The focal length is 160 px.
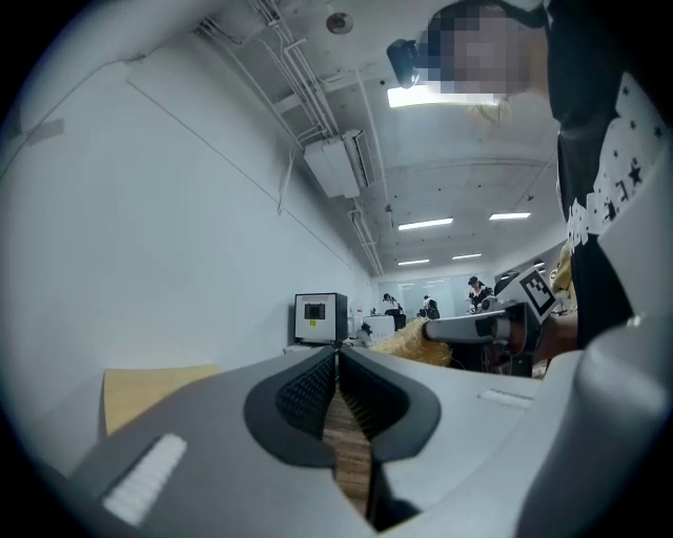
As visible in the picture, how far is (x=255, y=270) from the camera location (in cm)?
118.6

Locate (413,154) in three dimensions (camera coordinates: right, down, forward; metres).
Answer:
(1.325, -1.905, 2.194)

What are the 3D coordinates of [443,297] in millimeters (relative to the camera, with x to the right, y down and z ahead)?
(4236, 1226, 5478)

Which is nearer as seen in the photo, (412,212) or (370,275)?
(412,212)

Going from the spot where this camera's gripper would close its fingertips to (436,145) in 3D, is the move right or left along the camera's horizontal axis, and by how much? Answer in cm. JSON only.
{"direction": "right", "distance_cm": 163.3}

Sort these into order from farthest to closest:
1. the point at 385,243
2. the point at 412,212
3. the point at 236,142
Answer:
1. the point at 385,243
2. the point at 412,212
3. the point at 236,142

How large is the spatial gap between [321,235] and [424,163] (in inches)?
89.80

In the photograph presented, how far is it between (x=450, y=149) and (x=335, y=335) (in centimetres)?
325.4

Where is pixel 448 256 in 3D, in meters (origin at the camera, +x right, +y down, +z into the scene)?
(4.661, -0.413, 5.729)

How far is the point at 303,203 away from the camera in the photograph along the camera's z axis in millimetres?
2030

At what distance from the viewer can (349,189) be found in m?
2.284

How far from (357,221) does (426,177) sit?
181.6 cm

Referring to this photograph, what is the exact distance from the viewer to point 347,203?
364.1cm

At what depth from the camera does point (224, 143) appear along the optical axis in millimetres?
892

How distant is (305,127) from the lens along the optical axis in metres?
1.716

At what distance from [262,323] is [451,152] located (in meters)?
3.611

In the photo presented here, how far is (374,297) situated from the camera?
635.5cm

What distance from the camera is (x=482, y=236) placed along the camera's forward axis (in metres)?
4.959

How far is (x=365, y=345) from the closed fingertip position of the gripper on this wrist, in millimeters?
1288

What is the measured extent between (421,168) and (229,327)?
3549 mm

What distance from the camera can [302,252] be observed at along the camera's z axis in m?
1.889

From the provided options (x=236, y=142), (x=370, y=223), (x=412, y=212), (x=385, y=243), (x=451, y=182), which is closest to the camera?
(x=236, y=142)

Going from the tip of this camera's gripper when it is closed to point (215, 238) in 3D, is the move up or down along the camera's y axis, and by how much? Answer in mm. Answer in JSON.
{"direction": "up", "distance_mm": 242}

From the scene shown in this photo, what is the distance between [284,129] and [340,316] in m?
2.252

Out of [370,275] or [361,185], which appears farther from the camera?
[370,275]

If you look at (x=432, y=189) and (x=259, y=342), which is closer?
(x=259, y=342)

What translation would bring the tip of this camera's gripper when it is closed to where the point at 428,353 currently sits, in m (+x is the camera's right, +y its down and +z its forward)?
(0.095, 0.043, 0.037)
